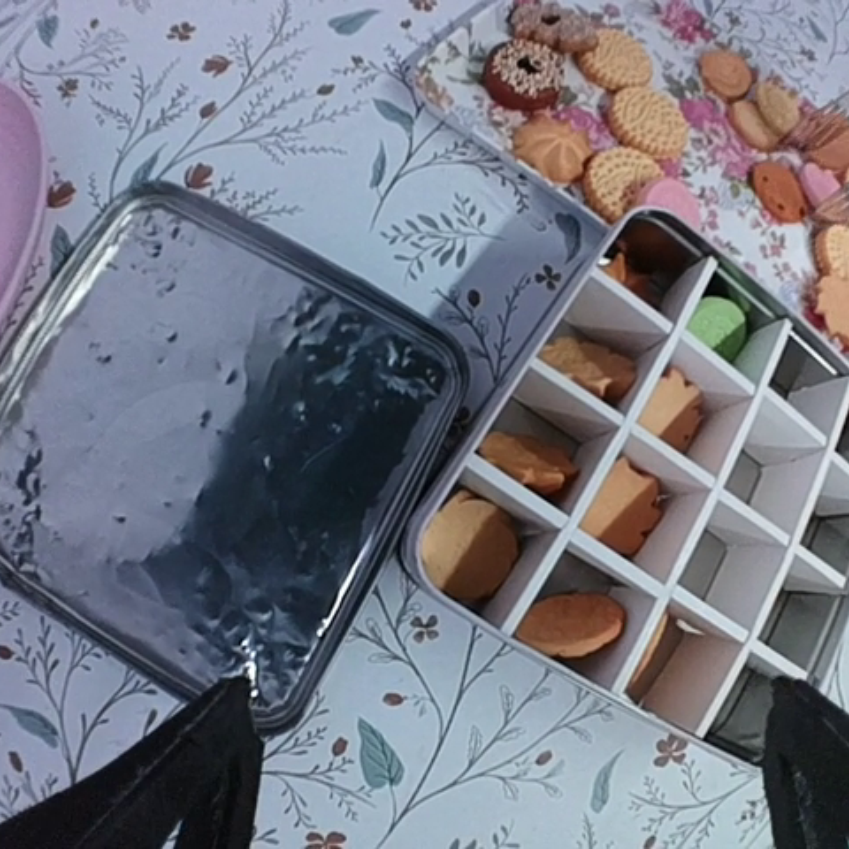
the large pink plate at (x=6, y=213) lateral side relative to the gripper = left
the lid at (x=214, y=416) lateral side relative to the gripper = left
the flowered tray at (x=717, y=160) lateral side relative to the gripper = right
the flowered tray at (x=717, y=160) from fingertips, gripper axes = 12.2 cm to the right; 8.6 cm up; 29.5 cm forward
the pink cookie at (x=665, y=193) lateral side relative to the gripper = right
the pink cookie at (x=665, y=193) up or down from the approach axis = up
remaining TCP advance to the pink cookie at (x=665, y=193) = 24.0 cm
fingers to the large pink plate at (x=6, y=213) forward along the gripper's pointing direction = 16.8 cm
